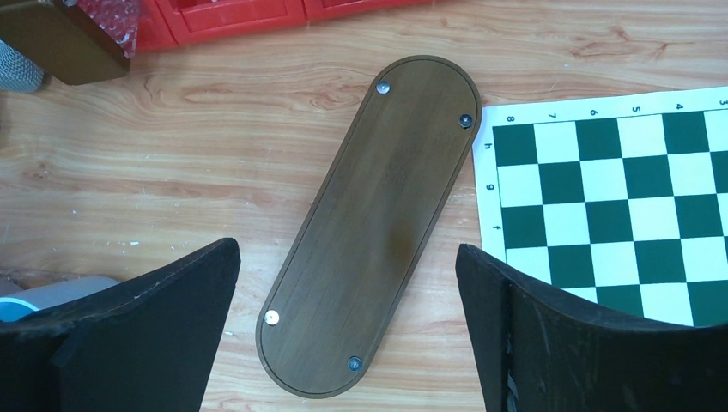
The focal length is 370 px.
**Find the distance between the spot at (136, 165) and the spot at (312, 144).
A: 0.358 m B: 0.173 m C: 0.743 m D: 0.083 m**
B: 0.173 m

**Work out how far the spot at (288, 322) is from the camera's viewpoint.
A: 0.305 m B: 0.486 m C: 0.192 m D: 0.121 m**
A: 0.305 m

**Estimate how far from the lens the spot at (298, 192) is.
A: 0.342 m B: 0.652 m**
A: 0.342 m

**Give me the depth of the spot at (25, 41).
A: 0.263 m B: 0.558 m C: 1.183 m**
A: 0.263 m

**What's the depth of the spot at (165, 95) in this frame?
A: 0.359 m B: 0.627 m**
A: 0.359 m

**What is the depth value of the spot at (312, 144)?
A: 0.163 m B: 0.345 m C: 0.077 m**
B: 0.345 m

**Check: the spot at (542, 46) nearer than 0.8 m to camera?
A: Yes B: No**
A: Yes

